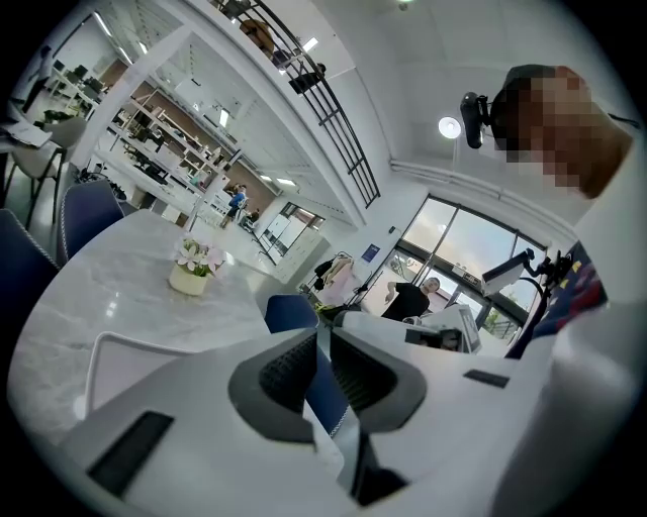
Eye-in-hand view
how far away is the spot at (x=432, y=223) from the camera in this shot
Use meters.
3.035 meters

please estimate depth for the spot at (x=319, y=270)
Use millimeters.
3471 millimeters

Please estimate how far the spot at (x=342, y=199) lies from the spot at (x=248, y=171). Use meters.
4.217 meters

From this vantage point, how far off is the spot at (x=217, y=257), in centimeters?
42.1 centimeters

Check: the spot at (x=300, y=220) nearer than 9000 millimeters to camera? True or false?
True

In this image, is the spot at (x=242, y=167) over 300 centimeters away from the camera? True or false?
True

